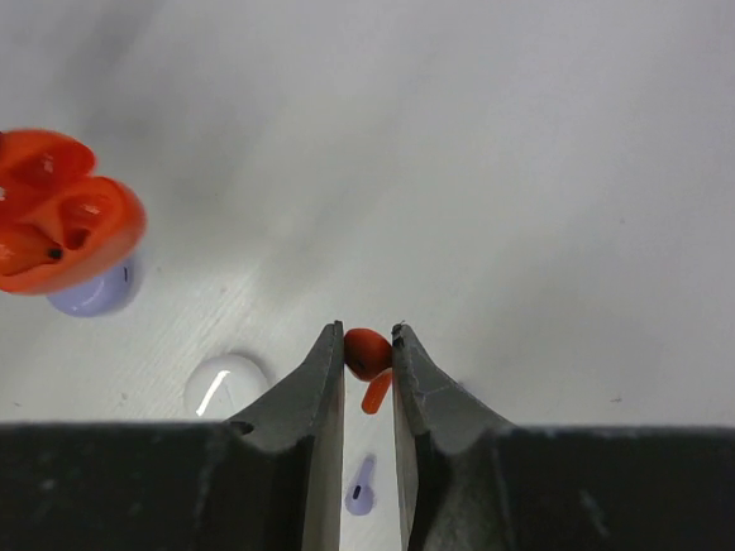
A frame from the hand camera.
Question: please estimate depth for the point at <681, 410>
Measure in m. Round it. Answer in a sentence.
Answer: From the lens, the point at <681, 410> is about 0.29 metres away.

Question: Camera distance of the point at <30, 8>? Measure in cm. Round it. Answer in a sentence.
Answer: The z-distance from the camera to the point at <30, 8> is 32 centimetres.

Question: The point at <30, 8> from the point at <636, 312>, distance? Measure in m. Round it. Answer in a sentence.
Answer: The actual distance between the point at <30, 8> and the point at <636, 312> is close to 0.42 metres.

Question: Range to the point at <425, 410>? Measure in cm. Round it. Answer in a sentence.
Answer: The depth of the point at <425, 410> is 8 centimetres.

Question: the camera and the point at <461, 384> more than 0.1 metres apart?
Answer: yes

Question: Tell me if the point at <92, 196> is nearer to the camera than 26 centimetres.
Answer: yes

